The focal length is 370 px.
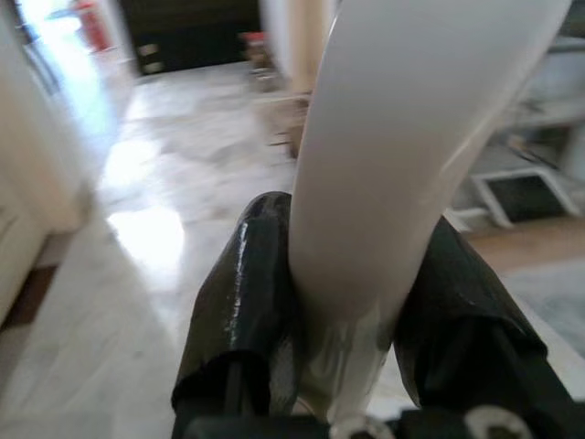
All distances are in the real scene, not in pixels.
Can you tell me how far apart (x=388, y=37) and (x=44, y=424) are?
3.353ft

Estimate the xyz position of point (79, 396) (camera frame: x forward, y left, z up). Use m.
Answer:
(0.824, 0.478, -0.404)

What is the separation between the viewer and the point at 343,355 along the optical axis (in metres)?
0.069

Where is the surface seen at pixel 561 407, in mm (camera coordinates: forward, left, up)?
(65, -46, -33)

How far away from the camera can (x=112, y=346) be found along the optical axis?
35.60 inches

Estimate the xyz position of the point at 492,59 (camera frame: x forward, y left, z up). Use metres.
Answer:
(0.079, -0.042, 0.033)

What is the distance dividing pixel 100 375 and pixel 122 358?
54 millimetres

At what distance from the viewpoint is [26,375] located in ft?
2.831

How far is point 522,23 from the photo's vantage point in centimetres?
7.5

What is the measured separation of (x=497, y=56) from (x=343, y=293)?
0.199ft

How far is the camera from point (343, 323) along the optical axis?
0.212 ft

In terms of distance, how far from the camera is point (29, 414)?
806 millimetres

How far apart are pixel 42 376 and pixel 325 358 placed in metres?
1.045

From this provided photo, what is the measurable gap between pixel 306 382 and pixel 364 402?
0.024 m

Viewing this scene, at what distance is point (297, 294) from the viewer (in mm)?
65

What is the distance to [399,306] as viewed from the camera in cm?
6.5

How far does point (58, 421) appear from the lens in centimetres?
79.4
